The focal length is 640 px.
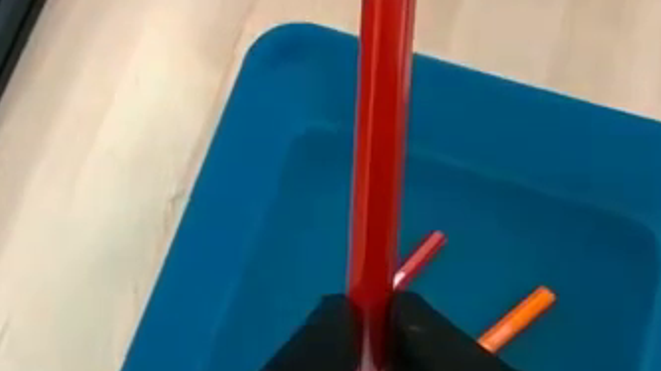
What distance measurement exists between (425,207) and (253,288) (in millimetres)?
81

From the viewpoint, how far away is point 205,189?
0.723 feet

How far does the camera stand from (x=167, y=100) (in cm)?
29.8

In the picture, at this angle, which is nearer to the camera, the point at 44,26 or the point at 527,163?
the point at 527,163

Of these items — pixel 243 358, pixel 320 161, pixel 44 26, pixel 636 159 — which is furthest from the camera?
pixel 44 26

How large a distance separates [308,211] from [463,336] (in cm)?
19.3

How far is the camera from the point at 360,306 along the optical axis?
3.89 inches

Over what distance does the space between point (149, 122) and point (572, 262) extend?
0.195 m

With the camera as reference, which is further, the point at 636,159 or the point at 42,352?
the point at 42,352

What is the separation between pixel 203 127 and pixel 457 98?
0.387 feet

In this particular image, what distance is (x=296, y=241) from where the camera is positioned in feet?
0.895

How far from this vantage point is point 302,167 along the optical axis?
283 mm

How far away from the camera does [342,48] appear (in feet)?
0.765

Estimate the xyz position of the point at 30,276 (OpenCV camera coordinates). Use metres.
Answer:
(-0.131, 0.040, 0.274)

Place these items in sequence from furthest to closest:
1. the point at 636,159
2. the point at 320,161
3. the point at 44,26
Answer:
the point at 44,26 > the point at 320,161 > the point at 636,159

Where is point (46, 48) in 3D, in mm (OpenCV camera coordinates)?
(-137, -66, 308)

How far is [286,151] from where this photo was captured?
28.1 centimetres

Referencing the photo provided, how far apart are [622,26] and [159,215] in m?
0.226

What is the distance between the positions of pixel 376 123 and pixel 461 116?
0.165 m

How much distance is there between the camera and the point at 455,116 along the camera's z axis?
25.2 cm

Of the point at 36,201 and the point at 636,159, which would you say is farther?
the point at 36,201

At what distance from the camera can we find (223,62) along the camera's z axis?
0.303m

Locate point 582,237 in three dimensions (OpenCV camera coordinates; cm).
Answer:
(10.5, 2.2, 27.0)
